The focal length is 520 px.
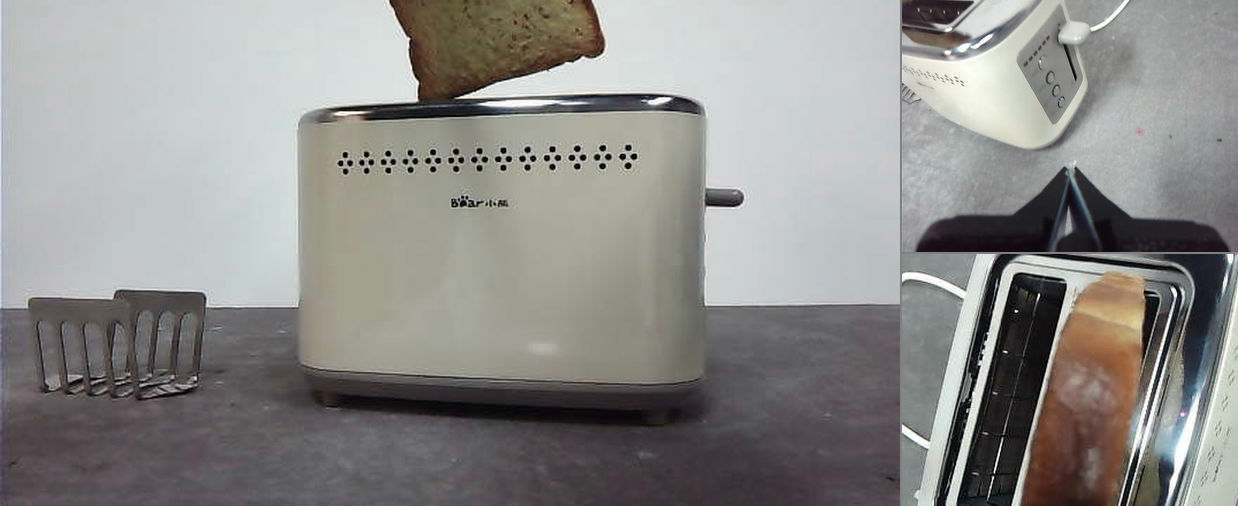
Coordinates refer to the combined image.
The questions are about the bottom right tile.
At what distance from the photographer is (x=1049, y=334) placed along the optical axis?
34.4cm

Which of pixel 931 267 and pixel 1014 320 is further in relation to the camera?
pixel 931 267

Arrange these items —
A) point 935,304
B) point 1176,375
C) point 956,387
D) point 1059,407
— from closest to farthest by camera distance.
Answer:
point 1059,407
point 1176,375
point 956,387
point 935,304

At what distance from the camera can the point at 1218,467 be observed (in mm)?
293

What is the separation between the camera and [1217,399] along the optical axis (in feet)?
0.831

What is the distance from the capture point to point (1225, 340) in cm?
24.7

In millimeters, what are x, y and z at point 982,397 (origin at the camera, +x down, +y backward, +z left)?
(10, -304, 51)

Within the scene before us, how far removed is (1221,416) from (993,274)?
151 millimetres

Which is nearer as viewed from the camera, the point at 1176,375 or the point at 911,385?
the point at 1176,375

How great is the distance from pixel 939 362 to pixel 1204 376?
0.369 m

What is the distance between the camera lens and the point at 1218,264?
0.245 meters

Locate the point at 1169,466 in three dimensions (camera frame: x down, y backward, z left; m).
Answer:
(0.041, -0.244, -0.047)

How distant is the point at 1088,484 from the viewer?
0.094m

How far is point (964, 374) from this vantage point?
1.013ft

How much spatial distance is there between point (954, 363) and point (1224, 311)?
15.7 cm

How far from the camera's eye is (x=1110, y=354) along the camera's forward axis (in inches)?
3.77

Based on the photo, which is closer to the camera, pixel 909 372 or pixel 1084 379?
pixel 1084 379

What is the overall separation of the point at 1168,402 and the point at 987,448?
0.125 metres

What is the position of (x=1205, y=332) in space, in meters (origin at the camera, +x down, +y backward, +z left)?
(-0.021, -0.244, -0.062)

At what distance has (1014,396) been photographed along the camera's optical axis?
33.0 cm

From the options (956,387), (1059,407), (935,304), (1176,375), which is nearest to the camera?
(1059,407)

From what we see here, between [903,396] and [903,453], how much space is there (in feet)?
0.208

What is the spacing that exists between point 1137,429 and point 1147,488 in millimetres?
28
